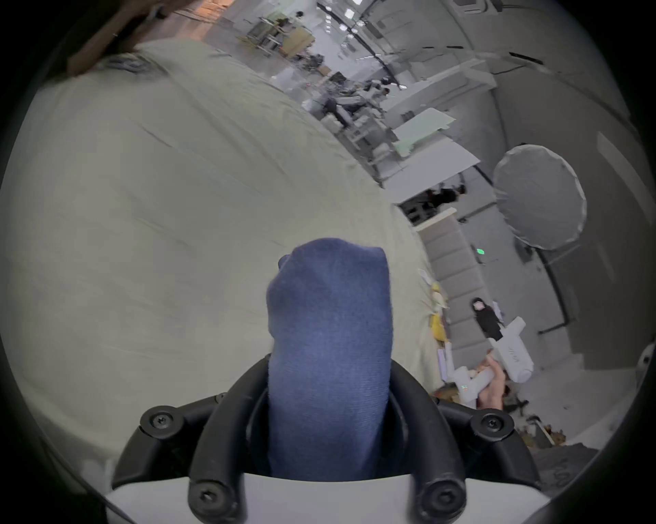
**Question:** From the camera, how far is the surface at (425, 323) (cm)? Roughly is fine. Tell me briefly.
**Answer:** Measured from the camera, the surface at (425, 323) is 76 cm away.

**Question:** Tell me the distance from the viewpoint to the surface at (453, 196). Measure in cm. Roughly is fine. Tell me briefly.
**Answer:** The surface at (453, 196) sits 356 cm from the camera.

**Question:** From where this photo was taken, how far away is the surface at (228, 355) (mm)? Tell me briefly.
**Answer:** Along the camera's viewing axis, the surface at (228, 355) is 175 mm out.

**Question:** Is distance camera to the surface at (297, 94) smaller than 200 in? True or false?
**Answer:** True.

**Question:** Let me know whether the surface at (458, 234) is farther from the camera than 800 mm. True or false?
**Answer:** True.

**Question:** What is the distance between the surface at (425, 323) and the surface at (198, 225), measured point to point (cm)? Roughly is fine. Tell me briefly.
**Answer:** The distance from the surface at (425, 323) to the surface at (198, 225) is 87 cm.

